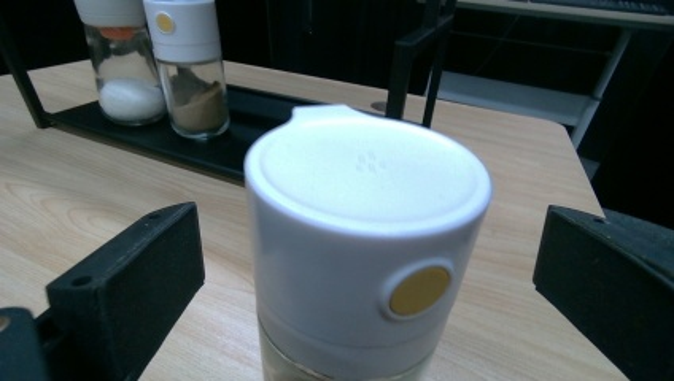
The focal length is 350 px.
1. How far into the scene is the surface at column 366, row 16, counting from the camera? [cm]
~197.1 cm
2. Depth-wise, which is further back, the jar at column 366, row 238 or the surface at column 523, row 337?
the surface at column 523, row 337
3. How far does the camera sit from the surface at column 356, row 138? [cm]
~9.8 cm
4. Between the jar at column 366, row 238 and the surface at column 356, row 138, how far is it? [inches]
~1.6 in
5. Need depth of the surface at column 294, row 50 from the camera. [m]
~1.546 m
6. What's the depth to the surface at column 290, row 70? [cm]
~159.3 cm
